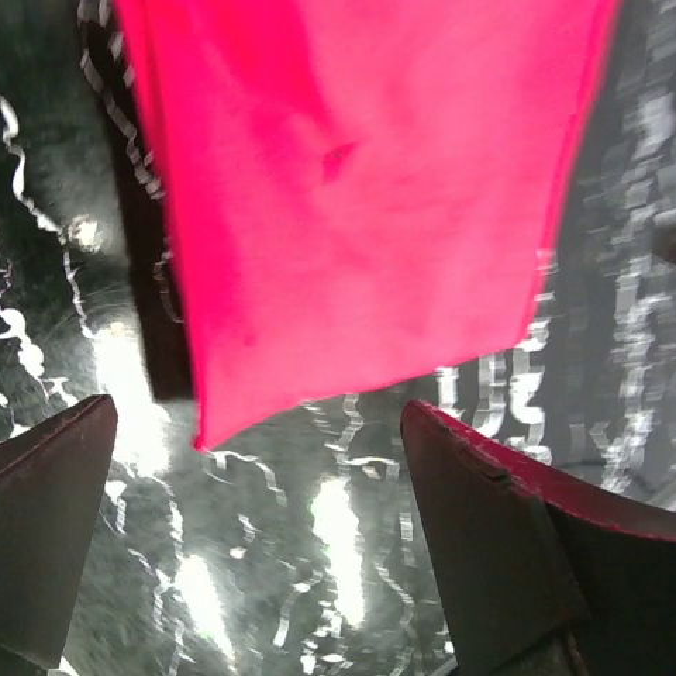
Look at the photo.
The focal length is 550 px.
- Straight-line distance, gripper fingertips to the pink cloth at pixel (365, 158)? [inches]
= 5.3
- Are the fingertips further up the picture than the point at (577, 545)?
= yes
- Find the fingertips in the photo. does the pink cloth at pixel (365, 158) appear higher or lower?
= higher
